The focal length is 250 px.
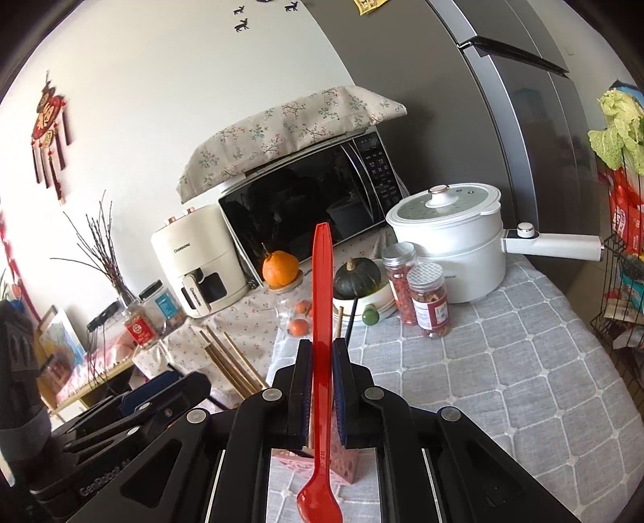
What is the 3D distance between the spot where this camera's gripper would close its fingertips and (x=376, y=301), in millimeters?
335

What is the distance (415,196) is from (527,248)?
27.6 cm

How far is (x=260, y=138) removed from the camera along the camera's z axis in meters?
0.49

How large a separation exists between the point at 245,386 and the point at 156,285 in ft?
1.98

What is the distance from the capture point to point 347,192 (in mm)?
603

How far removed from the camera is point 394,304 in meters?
0.47

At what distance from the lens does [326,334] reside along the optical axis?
0.12 metres

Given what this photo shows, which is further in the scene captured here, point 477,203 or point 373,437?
point 477,203

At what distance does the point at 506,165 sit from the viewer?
41.4 centimetres

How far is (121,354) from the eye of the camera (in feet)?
2.15

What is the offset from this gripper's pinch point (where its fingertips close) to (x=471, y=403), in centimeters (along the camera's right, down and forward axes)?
(19.3, 12.2, 12.8)

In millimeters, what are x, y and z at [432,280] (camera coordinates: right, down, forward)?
(157, -3, 336)

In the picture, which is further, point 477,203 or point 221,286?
point 221,286

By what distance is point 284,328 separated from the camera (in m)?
0.62

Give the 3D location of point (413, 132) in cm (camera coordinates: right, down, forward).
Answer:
(28.9, -48.7, 66.1)

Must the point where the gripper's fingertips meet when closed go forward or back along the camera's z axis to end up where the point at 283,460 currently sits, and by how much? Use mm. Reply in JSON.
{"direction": "forward", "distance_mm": 86}

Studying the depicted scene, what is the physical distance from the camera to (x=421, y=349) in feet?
1.25

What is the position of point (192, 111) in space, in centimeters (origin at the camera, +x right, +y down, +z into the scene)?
(-48.5, -63.3, 65.7)

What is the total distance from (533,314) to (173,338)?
0.88 metres

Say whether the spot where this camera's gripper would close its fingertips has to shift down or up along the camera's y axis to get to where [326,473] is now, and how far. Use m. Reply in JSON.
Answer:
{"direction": "down", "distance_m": 0.076}

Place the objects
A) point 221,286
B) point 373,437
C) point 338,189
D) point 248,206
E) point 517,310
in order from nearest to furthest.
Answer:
1. point 373,437
2. point 517,310
3. point 248,206
4. point 338,189
5. point 221,286

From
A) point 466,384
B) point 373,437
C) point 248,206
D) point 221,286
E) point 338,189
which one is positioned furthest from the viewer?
point 221,286

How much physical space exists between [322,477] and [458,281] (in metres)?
0.38

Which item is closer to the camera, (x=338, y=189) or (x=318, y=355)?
(x=318, y=355)

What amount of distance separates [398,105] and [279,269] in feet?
1.64

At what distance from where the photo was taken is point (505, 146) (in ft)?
1.26

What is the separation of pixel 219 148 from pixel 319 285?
0.52m
